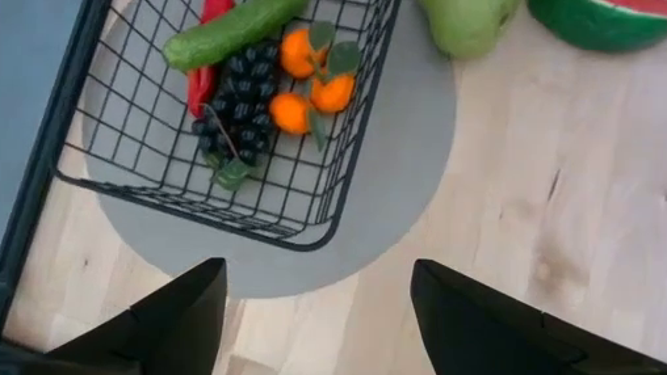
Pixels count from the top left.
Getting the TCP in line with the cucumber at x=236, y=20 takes 49 mm to the left and 88 mm up.
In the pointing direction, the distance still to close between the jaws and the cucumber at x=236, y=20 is 323 mm.
